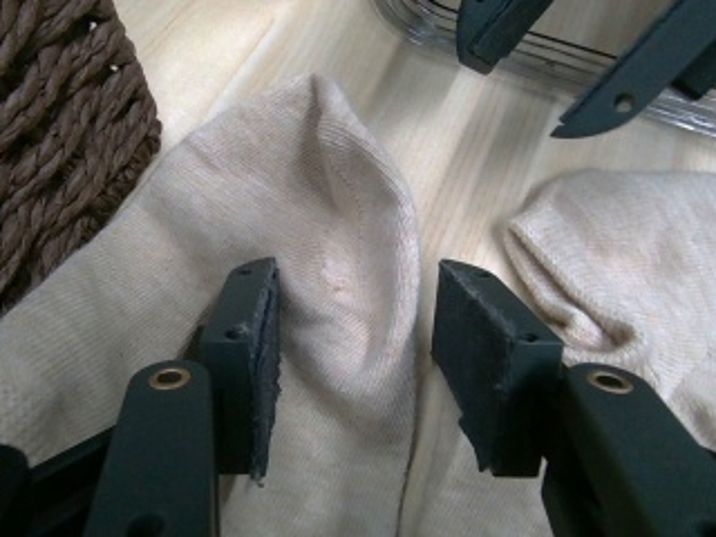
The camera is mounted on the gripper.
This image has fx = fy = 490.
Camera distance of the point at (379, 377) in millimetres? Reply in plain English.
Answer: The depth is 101 mm.
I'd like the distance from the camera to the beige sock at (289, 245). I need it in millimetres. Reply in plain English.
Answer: It's 111 mm away.
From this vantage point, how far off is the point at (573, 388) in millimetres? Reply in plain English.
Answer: Roughly 63 mm.
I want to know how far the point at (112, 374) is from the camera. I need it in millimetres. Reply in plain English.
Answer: Roughly 86 mm from the viewpoint.
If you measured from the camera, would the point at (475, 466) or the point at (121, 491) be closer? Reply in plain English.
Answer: It's the point at (121, 491).
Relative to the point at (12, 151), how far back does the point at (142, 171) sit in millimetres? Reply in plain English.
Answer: Around 38 mm, I think.
